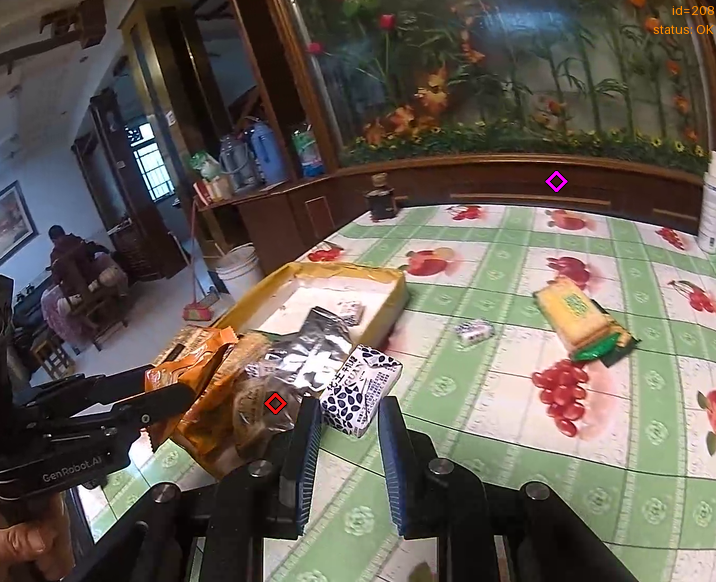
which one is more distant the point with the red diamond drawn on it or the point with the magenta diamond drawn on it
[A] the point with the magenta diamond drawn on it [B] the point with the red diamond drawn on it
[A] the point with the magenta diamond drawn on it
